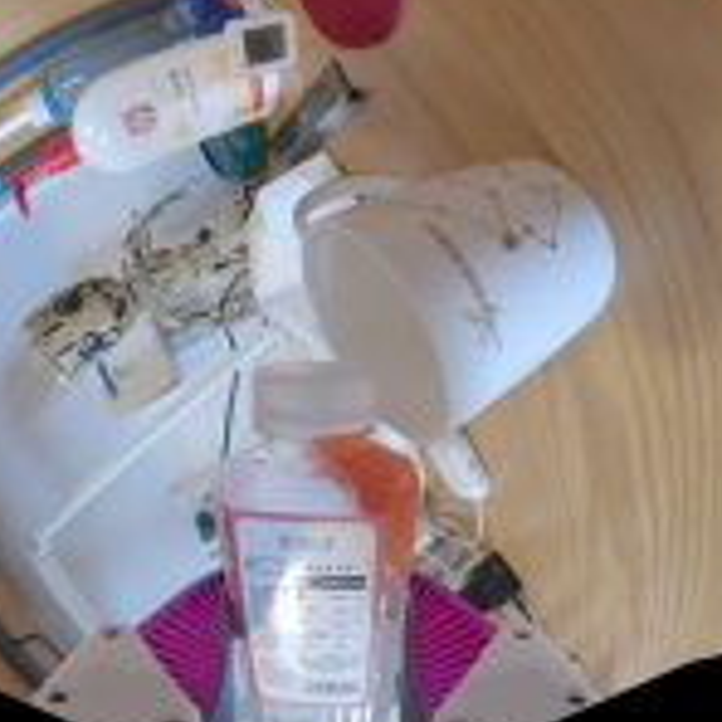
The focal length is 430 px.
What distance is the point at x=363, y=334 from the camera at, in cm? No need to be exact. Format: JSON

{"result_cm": 13}

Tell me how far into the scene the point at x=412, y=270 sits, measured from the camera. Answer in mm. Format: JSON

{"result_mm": 97}

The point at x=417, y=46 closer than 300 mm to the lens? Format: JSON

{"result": true}

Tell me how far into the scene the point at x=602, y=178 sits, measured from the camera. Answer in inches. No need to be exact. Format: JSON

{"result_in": 4}

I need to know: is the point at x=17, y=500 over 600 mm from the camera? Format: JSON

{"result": false}

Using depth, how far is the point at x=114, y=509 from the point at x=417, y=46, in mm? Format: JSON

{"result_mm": 496}

